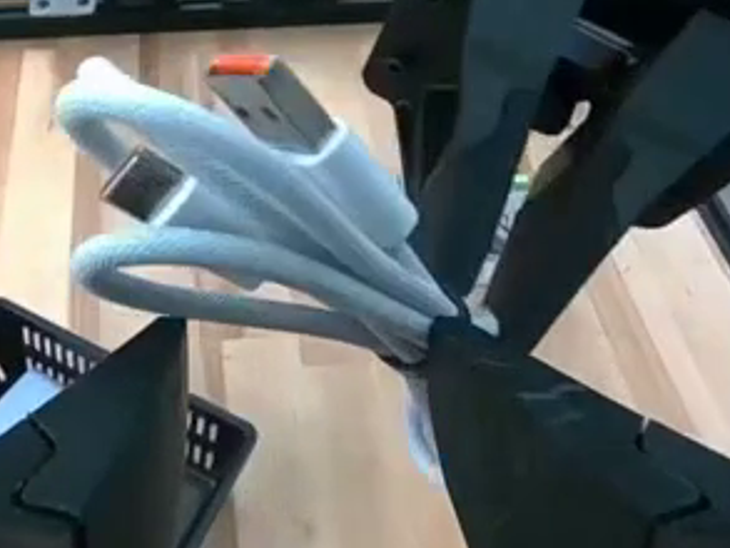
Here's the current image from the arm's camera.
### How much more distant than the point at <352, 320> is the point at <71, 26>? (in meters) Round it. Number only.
0.46

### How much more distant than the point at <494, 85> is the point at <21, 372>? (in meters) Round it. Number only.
0.27

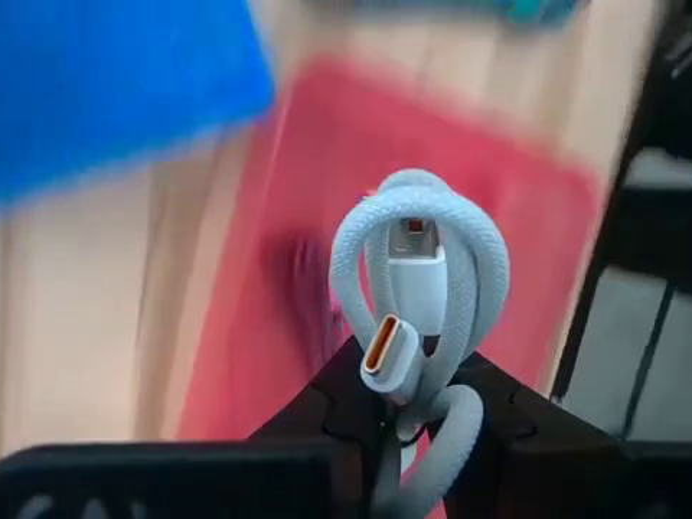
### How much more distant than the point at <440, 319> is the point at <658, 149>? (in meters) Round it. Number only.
0.28

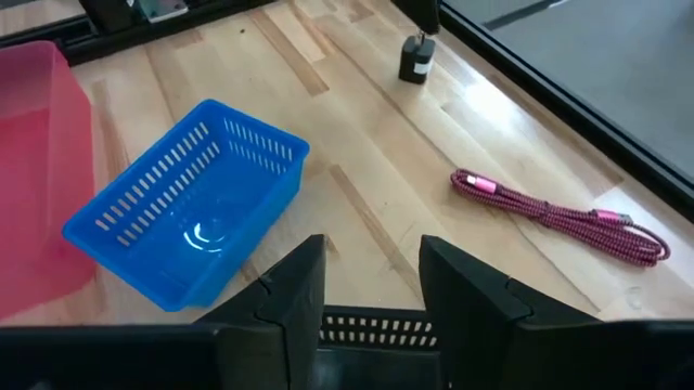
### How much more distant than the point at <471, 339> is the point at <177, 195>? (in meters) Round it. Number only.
0.24

